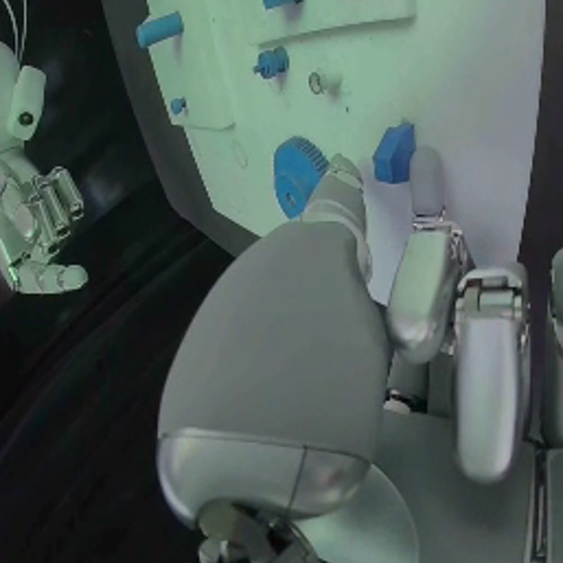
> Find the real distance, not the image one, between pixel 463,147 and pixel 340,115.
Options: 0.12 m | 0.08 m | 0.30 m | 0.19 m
0.08 m
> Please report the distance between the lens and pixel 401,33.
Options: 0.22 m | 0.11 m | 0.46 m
0.11 m
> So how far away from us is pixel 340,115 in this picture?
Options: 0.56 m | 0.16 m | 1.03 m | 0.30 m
0.16 m
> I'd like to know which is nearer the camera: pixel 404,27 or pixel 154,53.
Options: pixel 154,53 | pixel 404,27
pixel 404,27
